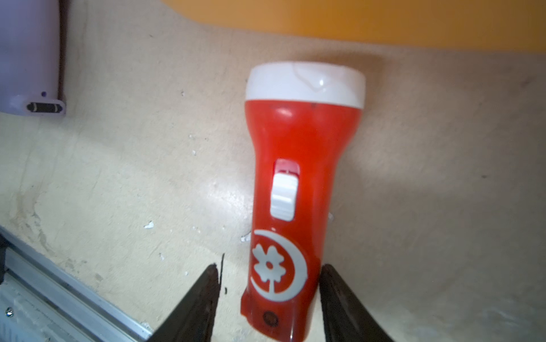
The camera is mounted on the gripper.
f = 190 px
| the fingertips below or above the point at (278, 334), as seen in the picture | above |
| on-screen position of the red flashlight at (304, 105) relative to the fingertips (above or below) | above |
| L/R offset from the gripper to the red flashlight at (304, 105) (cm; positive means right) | +1.2 |
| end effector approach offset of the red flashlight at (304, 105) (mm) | 7 |
